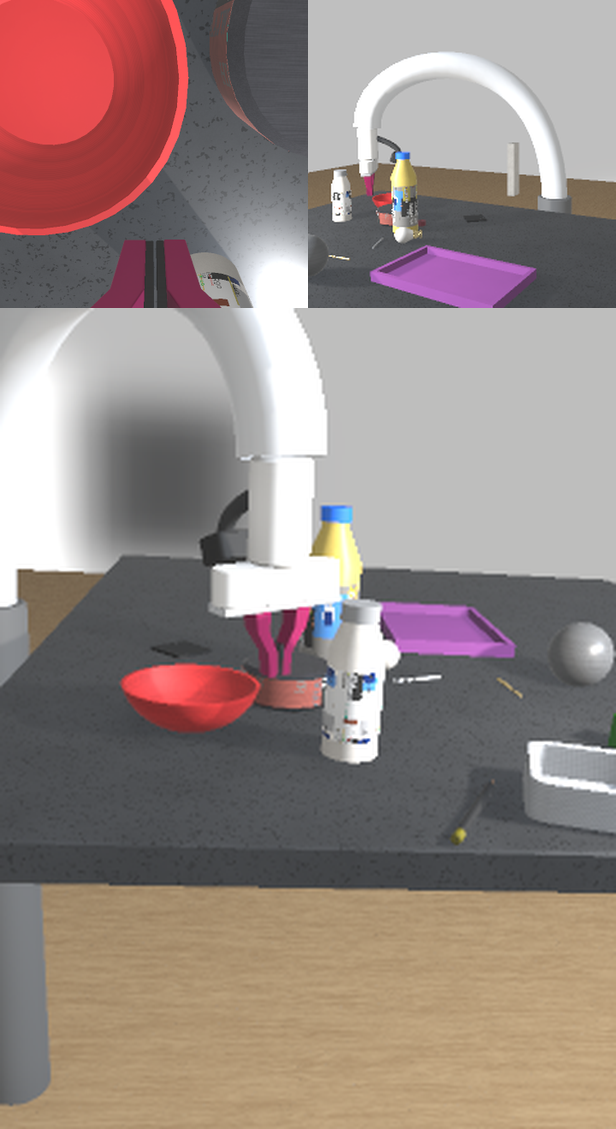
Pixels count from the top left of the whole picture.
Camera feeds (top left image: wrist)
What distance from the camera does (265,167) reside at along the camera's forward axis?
0.140 metres

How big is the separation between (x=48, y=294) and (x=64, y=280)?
1.5 centimetres

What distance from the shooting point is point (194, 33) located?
0.118 m

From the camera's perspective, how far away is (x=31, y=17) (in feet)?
0.360

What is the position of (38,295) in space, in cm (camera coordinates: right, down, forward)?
(-6.7, 8.3, 16.5)

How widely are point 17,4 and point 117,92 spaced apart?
5.0 cm

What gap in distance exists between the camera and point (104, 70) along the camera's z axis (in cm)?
11.8

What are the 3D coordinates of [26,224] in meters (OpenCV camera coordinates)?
(-0.050, 0.027, 0.110)

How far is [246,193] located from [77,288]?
110mm

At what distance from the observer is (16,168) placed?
0.405 feet

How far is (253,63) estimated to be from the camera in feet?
0.292

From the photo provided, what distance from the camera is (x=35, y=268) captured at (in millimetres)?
158

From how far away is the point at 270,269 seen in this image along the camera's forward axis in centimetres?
16.4
